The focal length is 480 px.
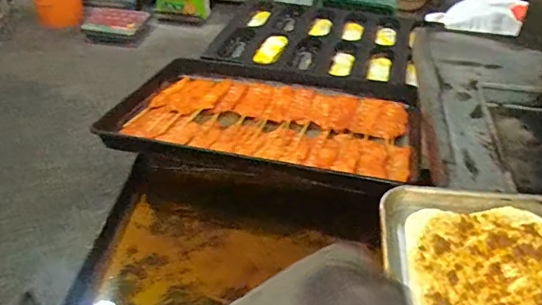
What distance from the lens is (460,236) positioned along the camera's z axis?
0.557 meters

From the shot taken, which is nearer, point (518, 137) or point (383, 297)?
point (383, 297)

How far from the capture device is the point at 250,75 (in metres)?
1.194

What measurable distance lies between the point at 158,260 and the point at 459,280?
46.6 cm

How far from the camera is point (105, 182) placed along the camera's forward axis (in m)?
1.927

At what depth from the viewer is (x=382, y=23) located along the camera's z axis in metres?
1.434

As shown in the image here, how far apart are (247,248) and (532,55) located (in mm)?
662

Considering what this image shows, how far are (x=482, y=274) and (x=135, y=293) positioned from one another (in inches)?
19.15

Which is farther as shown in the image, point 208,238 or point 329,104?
point 329,104

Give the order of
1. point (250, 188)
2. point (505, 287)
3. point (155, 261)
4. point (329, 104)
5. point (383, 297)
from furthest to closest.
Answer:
point (329, 104) > point (250, 188) > point (155, 261) > point (505, 287) > point (383, 297)

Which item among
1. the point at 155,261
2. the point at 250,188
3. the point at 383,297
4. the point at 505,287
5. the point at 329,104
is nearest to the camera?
the point at 383,297

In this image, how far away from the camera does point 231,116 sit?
1041mm

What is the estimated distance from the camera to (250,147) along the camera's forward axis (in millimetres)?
931

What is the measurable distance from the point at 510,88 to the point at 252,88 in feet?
1.835

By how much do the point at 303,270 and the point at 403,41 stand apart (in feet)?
3.513

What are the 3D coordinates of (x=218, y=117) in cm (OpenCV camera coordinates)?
(-11.5, -7.6, 103.7)

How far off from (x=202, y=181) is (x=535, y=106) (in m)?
0.619

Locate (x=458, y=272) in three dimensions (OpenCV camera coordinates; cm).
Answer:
(20.0, 12.7, 52.2)

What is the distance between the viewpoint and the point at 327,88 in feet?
3.814

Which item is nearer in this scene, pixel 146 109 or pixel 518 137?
pixel 518 137

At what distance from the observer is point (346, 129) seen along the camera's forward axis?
0.997m

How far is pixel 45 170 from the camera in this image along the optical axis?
6.500 ft

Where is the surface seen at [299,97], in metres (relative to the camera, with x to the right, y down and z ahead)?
(0.067, -0.132, 1.130)
